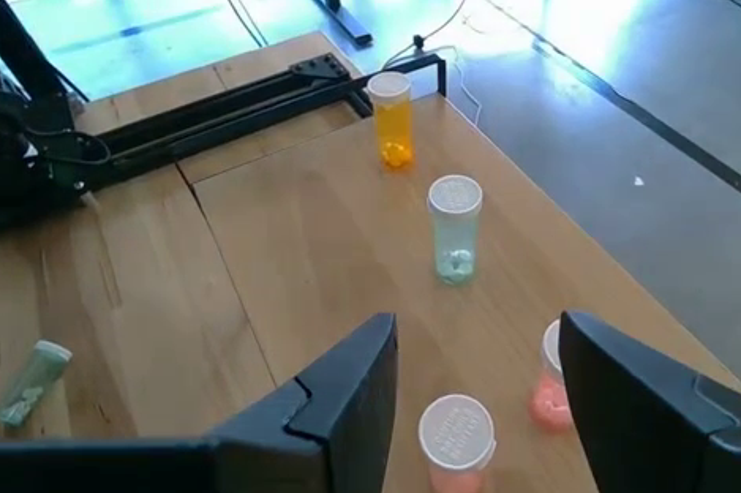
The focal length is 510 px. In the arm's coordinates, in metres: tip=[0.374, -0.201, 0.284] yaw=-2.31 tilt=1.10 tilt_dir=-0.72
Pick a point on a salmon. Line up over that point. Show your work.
Salmon: at (455, 440)
Spot straight below the gripper: (478, 466)
Offset right in the image ~ -0.007 m
Offset up in the image ~ 0.010 m
Image right, in the arm's axes = (cos(yaw), sin(yaw)) = (cos(-2.31), sin(-2.31)) = (-0.674, -0.739)
Image up, in the arm's axes = (-sin(yaw), cos(yaw)) = (0.739, -0.674)
Move = offset right * image right + offset up * image up = -0.007 * (-0.674, -0.739) + 0.010 * (0.739, -0.674) = (0.012, -0.002) m
Goal = tip + move = (0.374, -0.201) + (0.012, -0.002) = (0.386, -0.203) m
Distance to move = sqrt(0.012**2 + (-0.002)**2) = 0.012 m
Lined up to begin with (within 0.02 m)? 0.012 < 0.02, so yes
